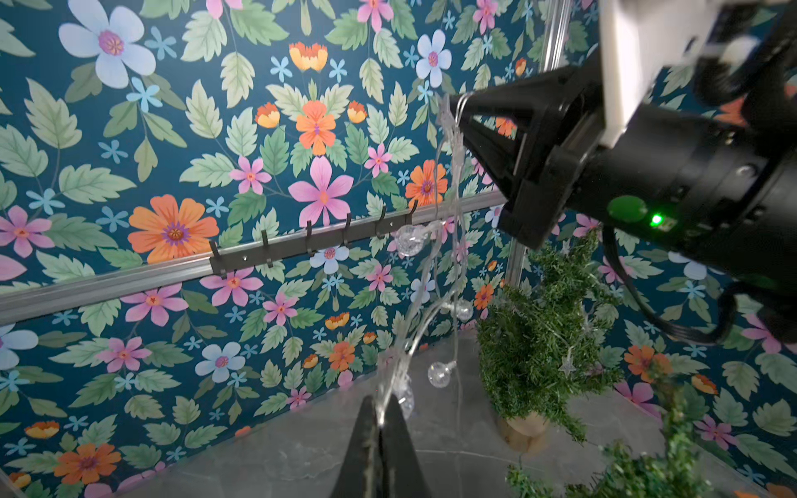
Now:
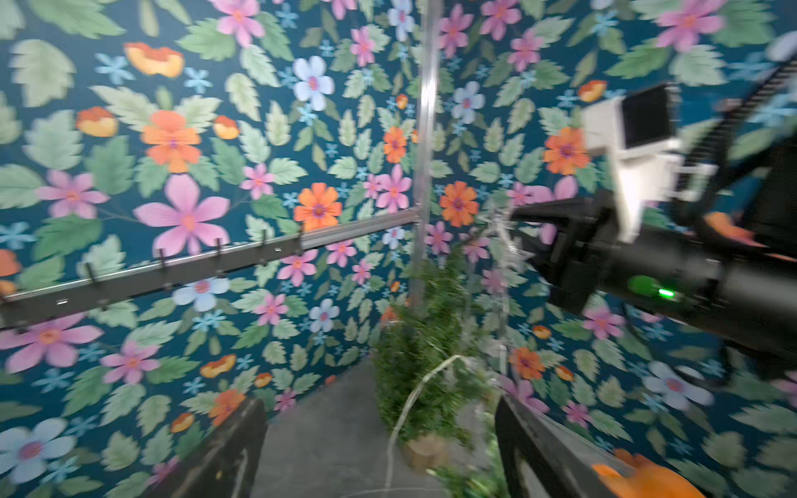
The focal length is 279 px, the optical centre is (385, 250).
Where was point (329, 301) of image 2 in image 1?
[428, 275]
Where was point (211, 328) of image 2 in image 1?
[333, 288]
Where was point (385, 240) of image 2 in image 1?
[487, 218]
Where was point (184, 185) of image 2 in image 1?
[322, 166]
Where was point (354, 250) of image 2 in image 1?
[455, 227]
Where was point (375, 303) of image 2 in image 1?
[471, 280]
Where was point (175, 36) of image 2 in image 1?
[324, 32]
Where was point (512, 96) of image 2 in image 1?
hidden
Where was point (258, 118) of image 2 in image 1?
[382, 101]
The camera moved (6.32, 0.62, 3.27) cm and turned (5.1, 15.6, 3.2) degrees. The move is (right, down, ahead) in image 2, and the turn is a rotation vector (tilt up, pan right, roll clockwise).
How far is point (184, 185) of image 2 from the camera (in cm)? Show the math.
Same point in image 1: (322, 166)
Lens distortion: small
With the camera's turn undone = (322, 166) rotated by (-5.1, -15.6, -3.2) degrees = (233, 191)
Shift in x = 233 − 184 = 49 px
Pixels from centre = 233 − 385 = -152 px
Depth = (focal length × move right − pixels from centre × move ahead) ÷ shift = (279 × 6.32 − (-152) × 3.27) ÷ 49 = (1763.28 − (-497.04)) ÷ 49 = 2260.32 ÷ 49 = 46.1 cm
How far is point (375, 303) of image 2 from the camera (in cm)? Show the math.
Same point in image 1: (471, 280)
Lens distortion: small
With the camera's turn undone = (471, 280) rotated by (-5.1, -15.6, -3.2) degrees = (395, 301)
Shift in x = 395 − 375 = 20 px
Pixels from centre = 395 − 385 = 10 px
Depth = (focal length × move right − pixels from centre × move ahead) ÷ shift = (279 × 6.32 − 10 × 3.27) ÷ 20 = (1763.28 − 32.7) ÷ 20 = 1730.58 ÷ 20 = 86.5 cm
